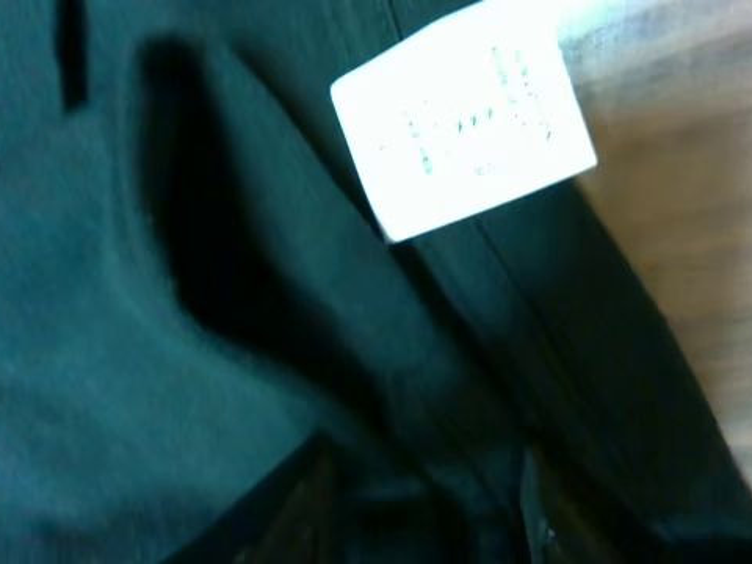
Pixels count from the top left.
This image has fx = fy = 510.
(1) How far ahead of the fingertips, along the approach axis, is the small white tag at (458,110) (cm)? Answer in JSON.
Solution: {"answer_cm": 1.3}
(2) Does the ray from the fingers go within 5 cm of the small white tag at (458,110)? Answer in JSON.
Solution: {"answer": false}
